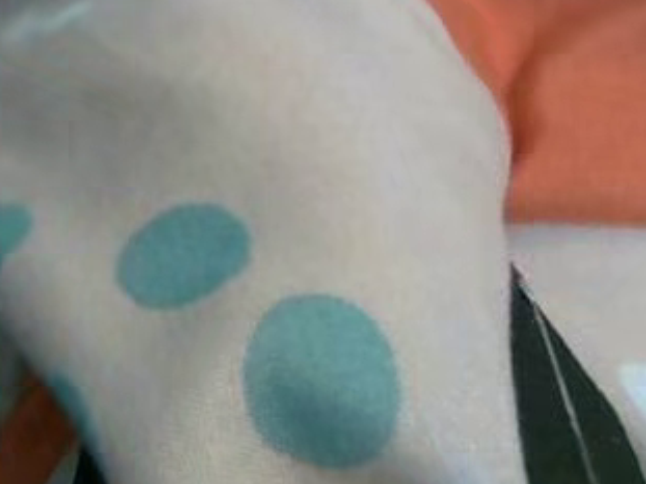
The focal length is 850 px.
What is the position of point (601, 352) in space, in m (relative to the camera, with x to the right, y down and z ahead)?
(0.032, 0.013, 0.102)

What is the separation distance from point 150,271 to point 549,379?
34 mm

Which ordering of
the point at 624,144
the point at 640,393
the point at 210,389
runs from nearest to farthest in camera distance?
the point at 210,389 < the point at 640,393 < the point at 624,144

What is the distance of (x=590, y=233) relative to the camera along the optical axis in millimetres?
115

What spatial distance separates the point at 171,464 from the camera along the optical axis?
6.4cm

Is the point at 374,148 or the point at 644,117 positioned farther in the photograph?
the point at 644,117

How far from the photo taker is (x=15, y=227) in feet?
0.244

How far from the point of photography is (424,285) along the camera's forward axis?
7.1 cm

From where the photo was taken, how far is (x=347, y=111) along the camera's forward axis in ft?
0.258

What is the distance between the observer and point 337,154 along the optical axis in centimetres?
7.4

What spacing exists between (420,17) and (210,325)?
55 millimetres

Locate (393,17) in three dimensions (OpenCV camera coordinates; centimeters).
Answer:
(0.8, -2.6, 9.7)

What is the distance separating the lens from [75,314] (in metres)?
0.069

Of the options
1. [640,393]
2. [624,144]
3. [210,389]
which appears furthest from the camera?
[624,144]

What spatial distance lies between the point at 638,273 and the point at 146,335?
0.070 metres

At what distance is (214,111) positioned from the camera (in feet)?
0.252

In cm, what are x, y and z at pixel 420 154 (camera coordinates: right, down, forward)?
(0.9, -0.8, 8.0)

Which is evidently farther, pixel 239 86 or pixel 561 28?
pixel 561 28

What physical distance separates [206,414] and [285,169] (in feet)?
0.070

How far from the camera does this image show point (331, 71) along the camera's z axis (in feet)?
0.271

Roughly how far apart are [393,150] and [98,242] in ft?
0.090
